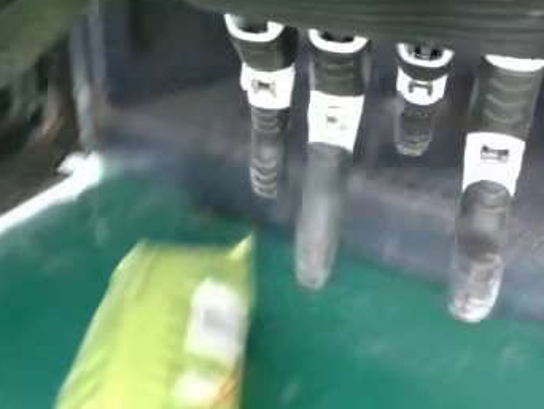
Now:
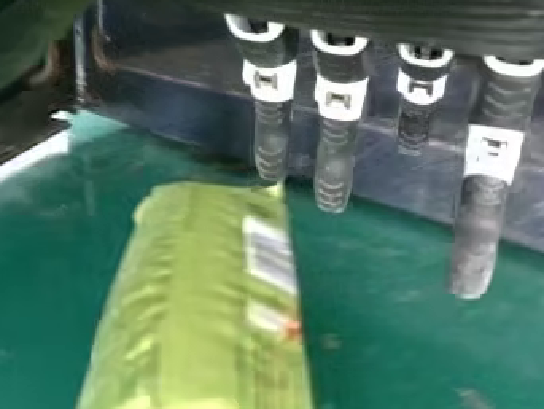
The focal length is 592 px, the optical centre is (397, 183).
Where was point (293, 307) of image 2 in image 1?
[235, 373]
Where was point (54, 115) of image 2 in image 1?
[57, 161]
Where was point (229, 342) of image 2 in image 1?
out of view
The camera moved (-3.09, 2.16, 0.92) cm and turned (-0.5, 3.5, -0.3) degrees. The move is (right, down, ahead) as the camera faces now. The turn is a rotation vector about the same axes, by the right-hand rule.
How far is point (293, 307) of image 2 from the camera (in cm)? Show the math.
In image 1: (235, 373)
Lens distortion: too large to triangulate
Estimated depth ~ 15.8 cm
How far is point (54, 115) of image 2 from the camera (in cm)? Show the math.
In image 1: (57, 161)
Lens distortion: too large to triangulate
Estimated depth ~ 30.4 cm
